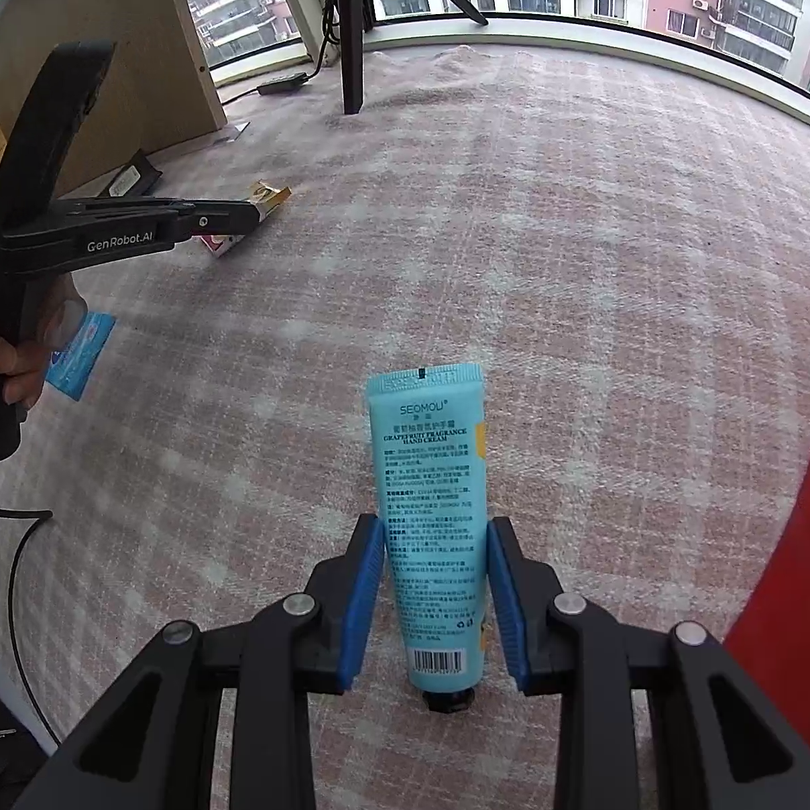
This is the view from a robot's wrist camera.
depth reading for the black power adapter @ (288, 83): 28.3 centimetres
